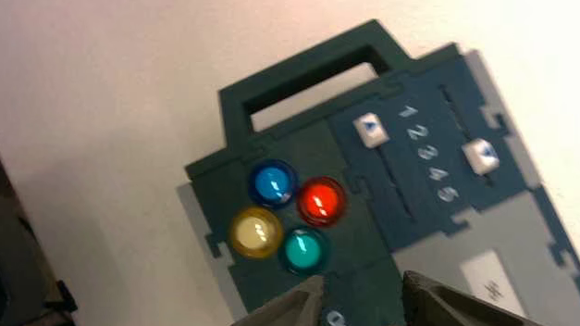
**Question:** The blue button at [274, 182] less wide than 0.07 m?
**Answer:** Yes.

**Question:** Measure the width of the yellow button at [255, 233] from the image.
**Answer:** 3.3 cm.

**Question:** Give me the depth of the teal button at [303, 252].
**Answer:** 24.8 cm.

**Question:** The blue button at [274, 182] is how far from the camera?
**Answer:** 25.0 cm.

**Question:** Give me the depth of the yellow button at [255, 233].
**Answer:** 24.9 cm.

